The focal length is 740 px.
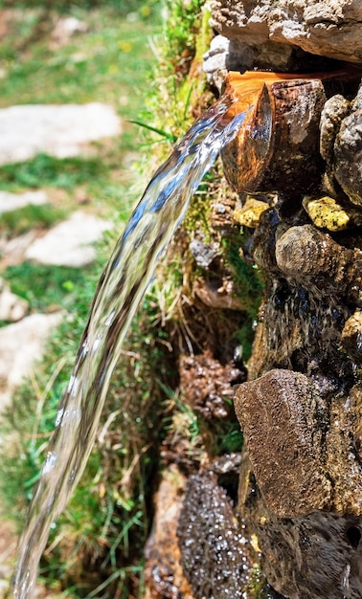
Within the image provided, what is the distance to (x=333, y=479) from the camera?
64.8 inches

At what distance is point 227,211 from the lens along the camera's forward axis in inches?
94.6

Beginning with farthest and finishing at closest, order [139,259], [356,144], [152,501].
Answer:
1. [152,501]
2. [139,259]
3. [356,144]

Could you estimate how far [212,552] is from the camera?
2.50 metres

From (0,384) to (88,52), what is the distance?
19.9ft

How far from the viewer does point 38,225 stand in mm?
6008

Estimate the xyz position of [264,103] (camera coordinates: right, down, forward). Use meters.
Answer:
(0.20, -0.47, 1.76)

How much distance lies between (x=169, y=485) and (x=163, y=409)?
1.07ft

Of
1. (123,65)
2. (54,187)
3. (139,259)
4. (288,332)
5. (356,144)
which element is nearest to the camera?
(356,144)

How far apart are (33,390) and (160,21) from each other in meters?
2.07

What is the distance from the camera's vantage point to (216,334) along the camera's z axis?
111 inches

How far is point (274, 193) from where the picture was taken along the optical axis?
6.19ft

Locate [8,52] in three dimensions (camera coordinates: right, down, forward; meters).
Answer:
(-2.37, -3.40, 10.10)

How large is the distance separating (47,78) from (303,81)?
785cm

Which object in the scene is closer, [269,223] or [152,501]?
[269,223]

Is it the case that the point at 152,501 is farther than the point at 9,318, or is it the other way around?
the point at 9,318

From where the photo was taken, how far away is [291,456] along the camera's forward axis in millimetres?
1682

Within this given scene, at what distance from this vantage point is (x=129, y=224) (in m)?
2.30

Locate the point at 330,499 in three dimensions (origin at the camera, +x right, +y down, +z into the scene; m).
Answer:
(0.33, 0.44, 1.63)

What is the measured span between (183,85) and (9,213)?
3540mm

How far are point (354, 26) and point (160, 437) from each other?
6.78 ft

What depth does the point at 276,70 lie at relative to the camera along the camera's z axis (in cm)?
199
